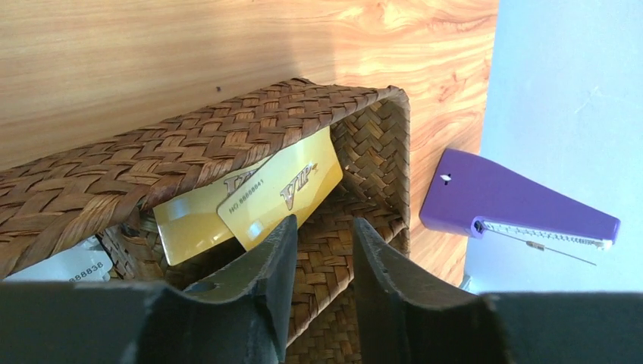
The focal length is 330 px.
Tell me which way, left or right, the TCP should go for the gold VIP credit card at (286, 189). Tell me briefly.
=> The gold VIP credit card at (286, 189)? left.
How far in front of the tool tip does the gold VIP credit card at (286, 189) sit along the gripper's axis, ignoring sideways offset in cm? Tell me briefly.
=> 3.9 cm ahead.
